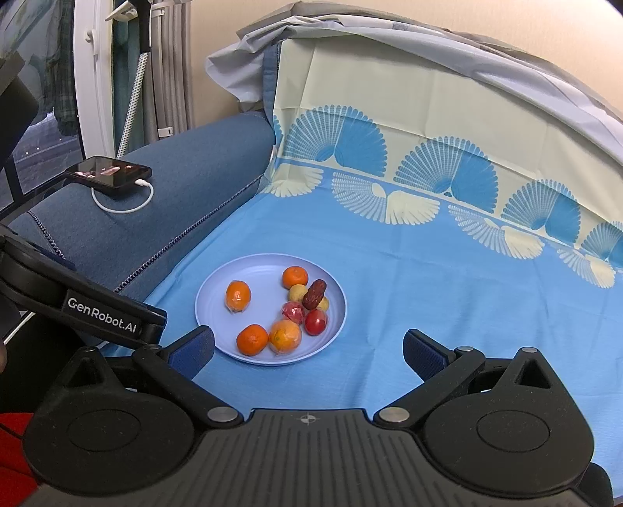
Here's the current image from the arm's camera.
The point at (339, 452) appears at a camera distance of 0.046 metres.
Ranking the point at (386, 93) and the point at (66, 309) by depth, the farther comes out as the point at (386, 93).
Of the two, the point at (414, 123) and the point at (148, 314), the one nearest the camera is the point at (148, 314).
